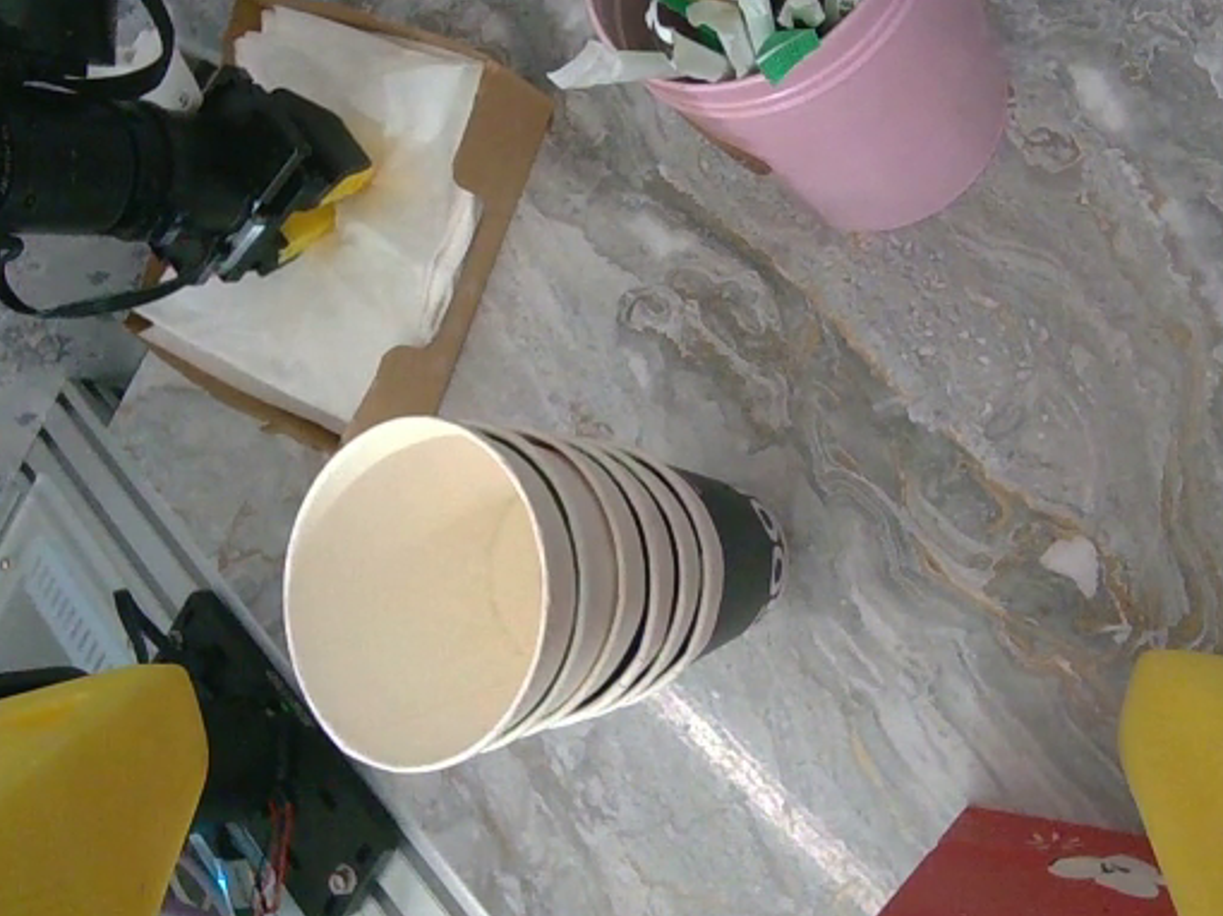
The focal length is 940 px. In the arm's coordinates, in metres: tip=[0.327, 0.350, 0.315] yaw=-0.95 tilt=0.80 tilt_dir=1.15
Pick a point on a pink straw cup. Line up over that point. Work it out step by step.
Pink straw cup: at (842, 85)
Spot straight below the gripper: (1029, 597)
Gap right in the image ~ -0.019 m
Gap up in the image ~ 0.149 m
Image right, in the arm's axes = (cos(yaw), sin(yaw)) = (cos(-0.95), sin(-0.95)) = (0.582, -0.813)
Image up, in the arm's axes = (-sin(yaw), cos(yaw)) = (0.813, 0.582)
Move = gap right * image right + gap up * image up = -0.019 * (0.582, -0.813) + 0.149 * (0.813, 0.582) = (0.110, 0.102) m
Goal = tip + move = (0.327, 0.350) + (0.110, 0.102) = (0.437, 0.452) m
Distance to move = sqrt(0.110**2 + 0.102**2) = 0.150 m
Already lined up (within 0.02 m)? 0.150 >= 0.02, so no
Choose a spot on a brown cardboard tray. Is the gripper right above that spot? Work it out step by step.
Brown cardboard tray: at (495, 169)
Spot straight below the gripper: (1029, 597)
Gap right in the image ~ -0.224 m
Gap up in the image ~ 0.208 m
Image right, in the arm's axes = (cos(yaw), sin(yaw)) = (cos(-0.95), sin(-0.95)) = (0.582, -0.813)
Image up, in the arm's axes = (-sin(yaw), cos(yaw)) = (0.813, 0.582)
Move = gap right * image right + gap up * image up = -0.224 * (0.582, -0.813) + 0.208 * (0.813, 0.582) = (0.039, 0.303) m
Goal = tip + move = (0.327, 0.350) + (0.039, 0.303) = (0.366, 0.653) m
Distance to move = sqrt(0.039**2 + 0.303**2) = 0.305 m
Lined up (within 0.02 m)? 0.305 >= 0.02, so no
